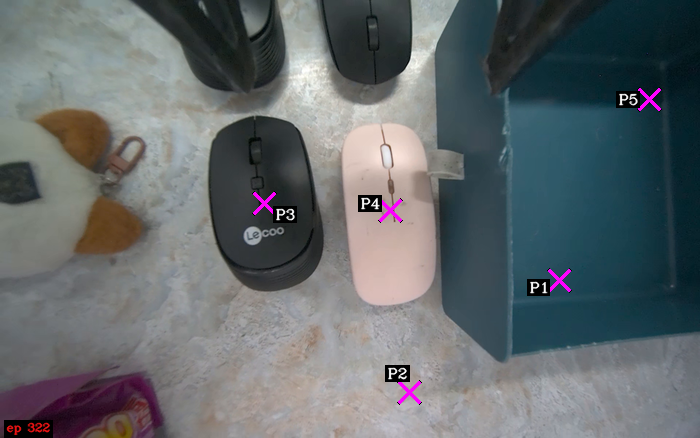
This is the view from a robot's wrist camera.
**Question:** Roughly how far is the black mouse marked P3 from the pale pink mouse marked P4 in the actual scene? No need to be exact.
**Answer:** Somewhere around 0.07 m.

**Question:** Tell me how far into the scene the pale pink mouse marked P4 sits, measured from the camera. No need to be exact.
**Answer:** The pale pink mouse marked P4 sits about 0.15 m away.

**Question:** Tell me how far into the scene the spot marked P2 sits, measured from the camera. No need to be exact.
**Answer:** The spot marked P2 sits about 0.18 m away.

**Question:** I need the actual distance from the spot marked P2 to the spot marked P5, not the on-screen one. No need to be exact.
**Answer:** Estimated: 0.29 m.

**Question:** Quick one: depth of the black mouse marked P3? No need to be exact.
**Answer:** The depth is 0.14 m.

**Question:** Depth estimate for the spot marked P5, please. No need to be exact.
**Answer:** It's about 0.20 m away.

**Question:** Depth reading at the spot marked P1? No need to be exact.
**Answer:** Roughly 0.19 m from the viewpoint.

